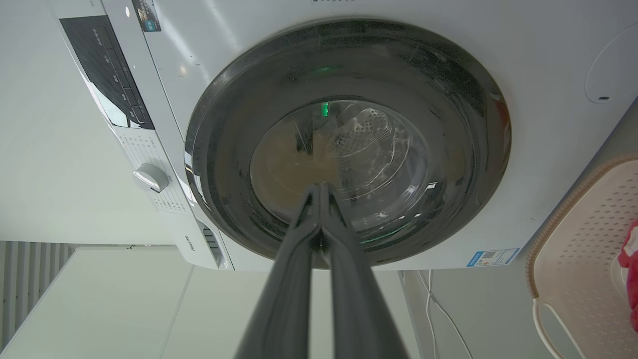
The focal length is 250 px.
From where the camera stands, is the spot at (x=520, y=225) or the spot at (x=334, y=120) closer? -> The spot at (x=334, y=120).
Checking: how far is the spot at (x=212, y=243) from my camera right now? Measure in cm. Round it. -> About 55 cm.
How long would a straight line from the spot at (x=282, y=50) to the spot at (x=334, y=120) be? Measure in cm. Round it. -> About 15 cm.
Is the camera more than 50 cm away from the spot at (x=282, y=50)? (yes/no) -> No.
What distance is the spot at (x=461, y=290) from the camera at? Measure in cm. Round it. -> About 90 cm.
The spot at (x=345, y=25) — depth? Measure in cm. Round it. -> About 26 cm.
Tell me the distance from the viewpoint to the spot at (x=388, y=67). Measure in cm. Round it. -> About 28 cm.
